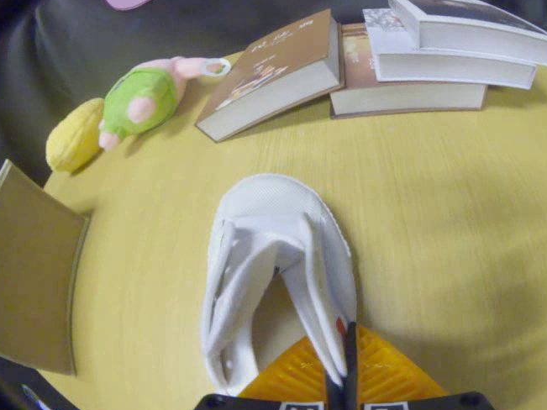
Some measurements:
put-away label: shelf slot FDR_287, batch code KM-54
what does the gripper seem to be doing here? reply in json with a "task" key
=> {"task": "grasping or placing a white shoe on the table"}
How far does the table @ (475,247) lie from the point of view of this shot? Reply in plain English.
=> The image puts the table @ (475,247) at a depth of 0.153 m.
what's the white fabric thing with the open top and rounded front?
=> a white shoe
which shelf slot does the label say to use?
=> the label says shelf slot FDR_287.
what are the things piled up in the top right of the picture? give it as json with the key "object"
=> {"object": "books"}
